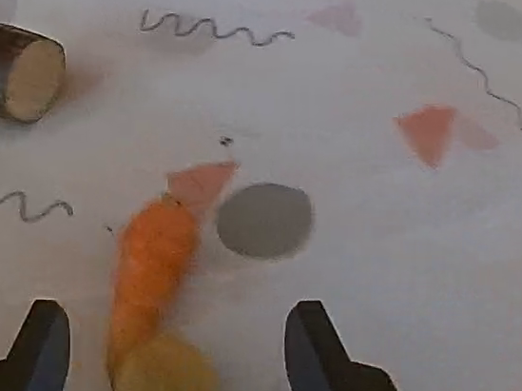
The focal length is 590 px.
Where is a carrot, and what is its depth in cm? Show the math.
Position in the image: (159, 239)
Opposite edges: (107, 367), (176, 199)
Size in the image = √((176 - 107)² + (367 - 199)²) = 182 px
Real size ≈ 5.3 cm
Distance from the camera = focal length × real size / size in the image = 590 × 5.3 / 182 = 17.2 cm
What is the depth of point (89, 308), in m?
0.168
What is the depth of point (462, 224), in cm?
16.9
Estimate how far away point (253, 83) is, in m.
0.222
